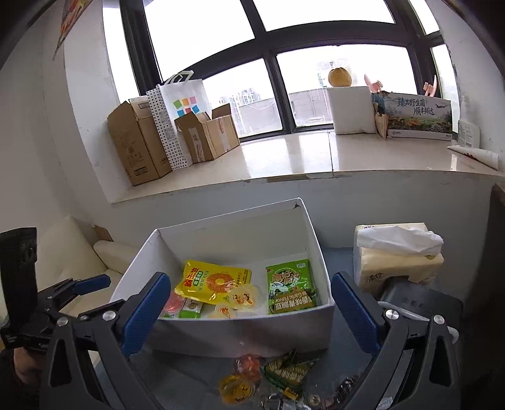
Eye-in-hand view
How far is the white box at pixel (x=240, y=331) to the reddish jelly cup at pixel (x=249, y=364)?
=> about 78 mm
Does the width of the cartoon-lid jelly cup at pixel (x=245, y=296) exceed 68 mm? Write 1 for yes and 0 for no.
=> 0
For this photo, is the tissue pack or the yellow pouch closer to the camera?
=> the tissue pack
